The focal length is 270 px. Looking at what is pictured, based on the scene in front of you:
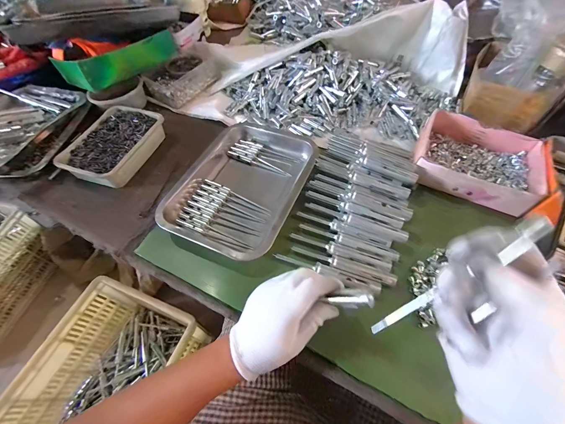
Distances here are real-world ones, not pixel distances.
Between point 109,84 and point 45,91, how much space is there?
5.68 inches

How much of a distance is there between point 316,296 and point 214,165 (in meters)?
0.310

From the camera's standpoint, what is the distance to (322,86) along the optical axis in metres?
0.559

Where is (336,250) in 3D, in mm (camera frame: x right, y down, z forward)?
(77, 55, 378)

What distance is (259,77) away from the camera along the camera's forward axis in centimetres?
58.9

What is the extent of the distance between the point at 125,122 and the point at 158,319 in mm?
606

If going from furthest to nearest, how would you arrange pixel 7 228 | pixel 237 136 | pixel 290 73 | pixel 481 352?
pixel 7 228, pixel 290 73, pixel 237 136, pixel 481 352

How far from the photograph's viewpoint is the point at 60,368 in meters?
0.662

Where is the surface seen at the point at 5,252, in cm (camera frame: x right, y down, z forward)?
(-84.9, 12.4, 81.7)

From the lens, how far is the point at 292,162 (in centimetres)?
48.3

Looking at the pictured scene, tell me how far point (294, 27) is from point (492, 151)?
569 mm

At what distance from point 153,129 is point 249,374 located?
0.455 meters

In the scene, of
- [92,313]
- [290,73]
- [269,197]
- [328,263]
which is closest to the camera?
[328,263]

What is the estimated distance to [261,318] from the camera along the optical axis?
28.6 cm

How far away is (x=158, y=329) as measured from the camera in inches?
31.79

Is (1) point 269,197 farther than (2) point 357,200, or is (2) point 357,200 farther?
(1) point 269,197

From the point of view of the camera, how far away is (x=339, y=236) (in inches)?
15.29

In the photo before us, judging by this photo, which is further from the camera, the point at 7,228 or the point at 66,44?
the point at 7,228

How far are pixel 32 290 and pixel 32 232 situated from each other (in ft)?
0.659

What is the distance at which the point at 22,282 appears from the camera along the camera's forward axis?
2.847ft

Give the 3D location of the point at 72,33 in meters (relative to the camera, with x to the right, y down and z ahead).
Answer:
(-0.445, -0.380, 0.565)

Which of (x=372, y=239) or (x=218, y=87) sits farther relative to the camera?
(x=218, y=87)

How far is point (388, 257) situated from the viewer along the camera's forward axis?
372 millimetres
